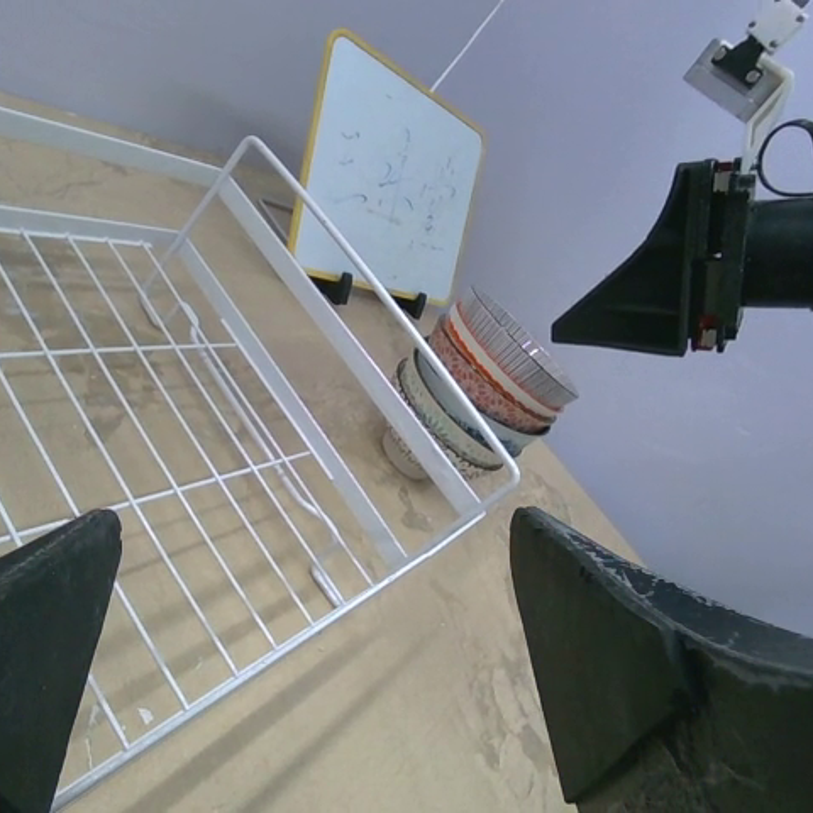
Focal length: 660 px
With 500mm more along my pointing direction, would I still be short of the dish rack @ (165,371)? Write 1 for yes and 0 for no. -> 0
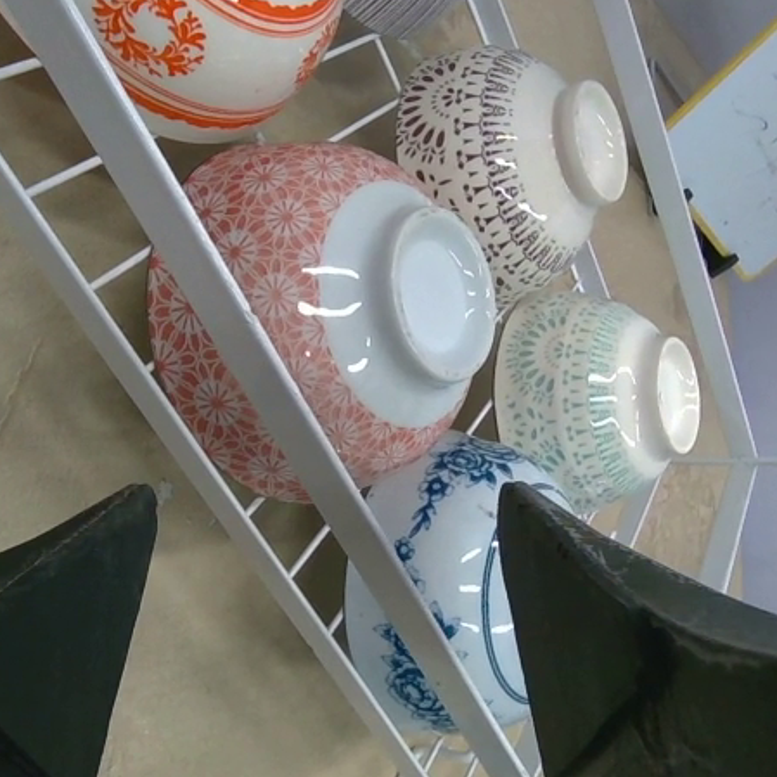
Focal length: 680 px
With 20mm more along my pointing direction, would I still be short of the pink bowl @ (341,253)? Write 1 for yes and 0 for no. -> 1
